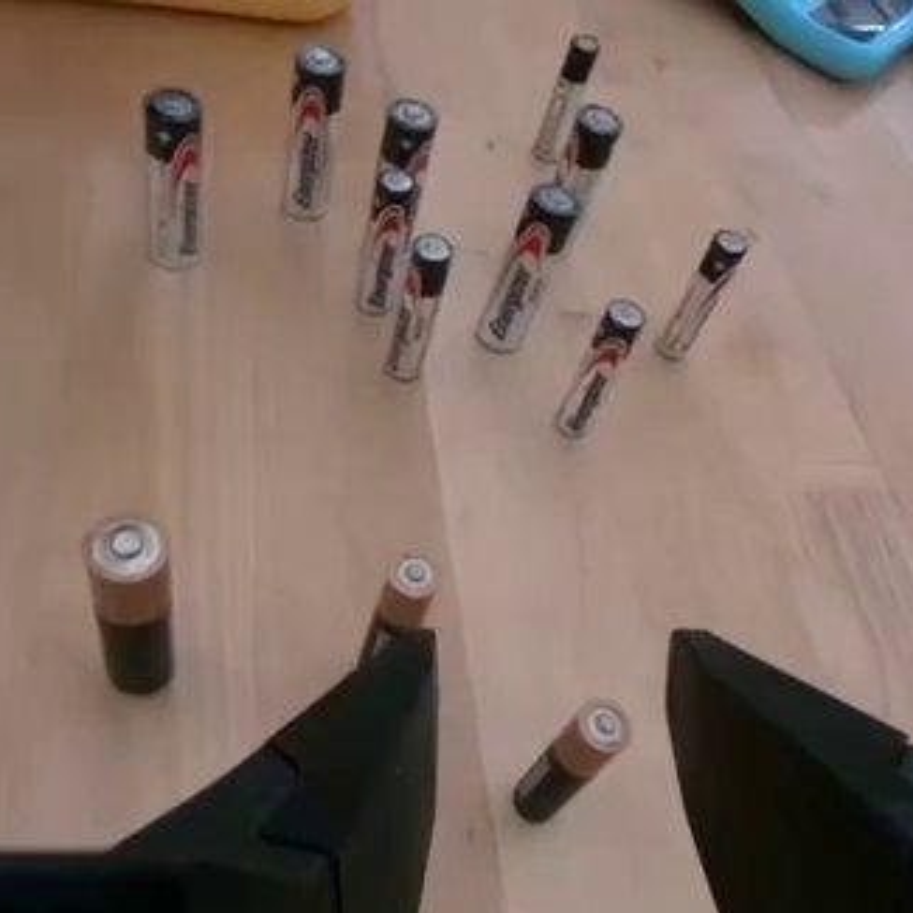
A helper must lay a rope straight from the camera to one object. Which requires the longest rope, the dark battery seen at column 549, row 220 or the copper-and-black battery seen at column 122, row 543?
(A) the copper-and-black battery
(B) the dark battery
B
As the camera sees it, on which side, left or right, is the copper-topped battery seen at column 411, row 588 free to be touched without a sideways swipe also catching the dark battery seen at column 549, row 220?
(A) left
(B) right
A
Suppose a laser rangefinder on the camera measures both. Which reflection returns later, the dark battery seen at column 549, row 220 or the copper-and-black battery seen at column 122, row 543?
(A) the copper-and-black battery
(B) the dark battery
B
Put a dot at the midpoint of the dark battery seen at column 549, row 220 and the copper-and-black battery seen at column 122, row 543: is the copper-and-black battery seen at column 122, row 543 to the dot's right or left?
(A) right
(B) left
B
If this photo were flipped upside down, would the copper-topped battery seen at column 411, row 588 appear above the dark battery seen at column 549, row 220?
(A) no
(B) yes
B
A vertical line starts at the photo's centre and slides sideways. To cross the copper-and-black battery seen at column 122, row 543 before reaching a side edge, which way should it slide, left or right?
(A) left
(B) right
A
